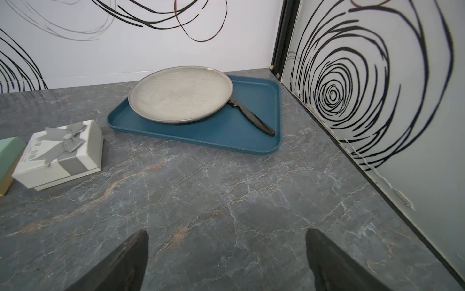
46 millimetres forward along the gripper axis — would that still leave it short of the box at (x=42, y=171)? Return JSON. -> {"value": true}
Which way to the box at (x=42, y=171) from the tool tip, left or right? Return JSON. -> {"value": "left"}
